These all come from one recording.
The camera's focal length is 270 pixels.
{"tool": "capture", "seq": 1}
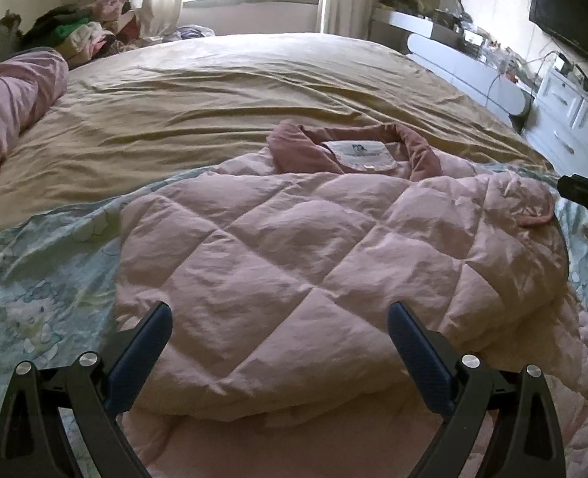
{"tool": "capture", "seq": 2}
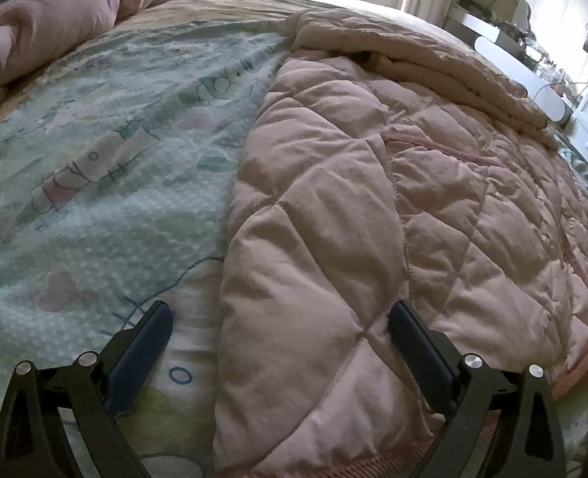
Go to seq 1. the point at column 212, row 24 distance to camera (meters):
1.688
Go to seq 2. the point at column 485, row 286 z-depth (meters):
0.102
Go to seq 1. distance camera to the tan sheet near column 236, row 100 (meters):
0.463
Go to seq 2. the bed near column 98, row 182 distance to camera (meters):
0.146
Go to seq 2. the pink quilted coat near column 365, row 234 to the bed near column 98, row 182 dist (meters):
0.175
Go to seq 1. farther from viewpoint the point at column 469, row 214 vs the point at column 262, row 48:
point at column 262, row 48
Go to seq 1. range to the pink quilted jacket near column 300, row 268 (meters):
0.164
